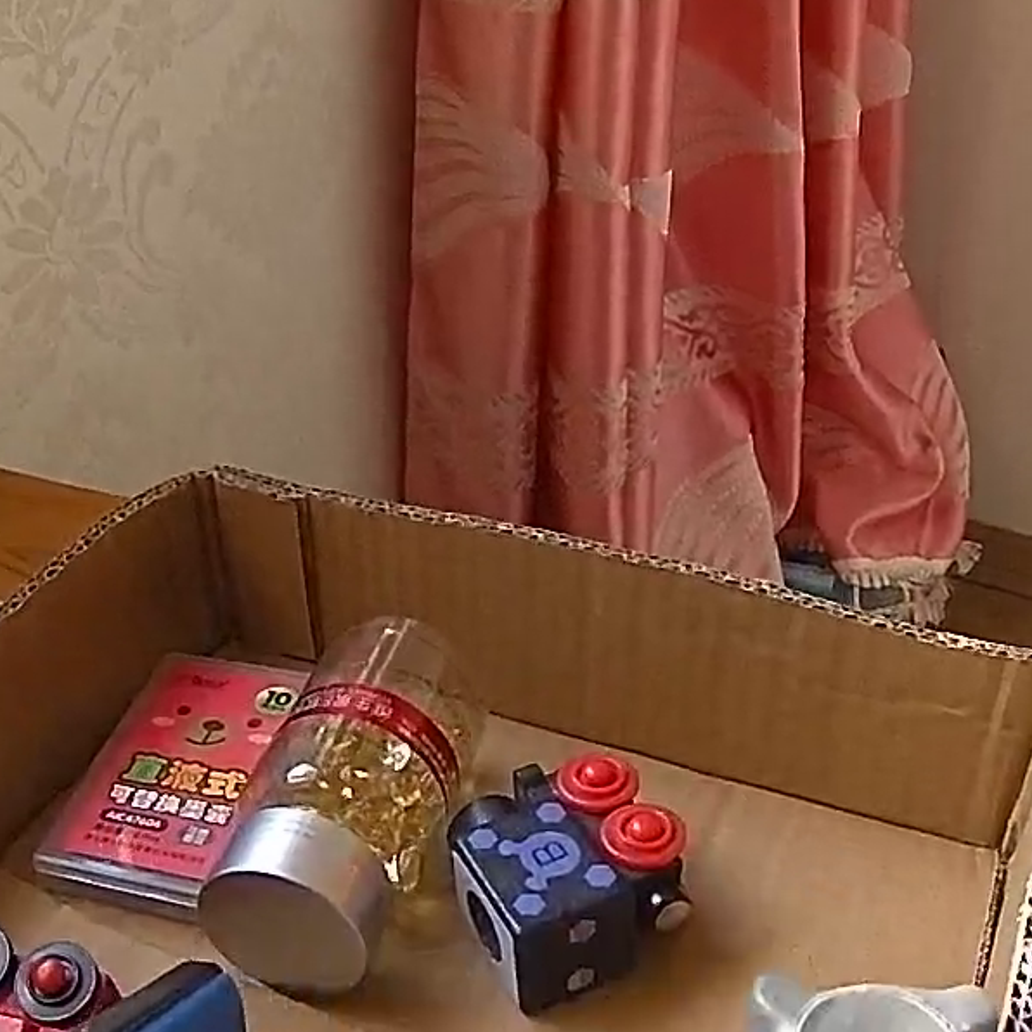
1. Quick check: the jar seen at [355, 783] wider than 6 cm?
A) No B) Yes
A
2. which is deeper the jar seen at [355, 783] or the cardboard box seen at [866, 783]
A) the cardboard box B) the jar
A
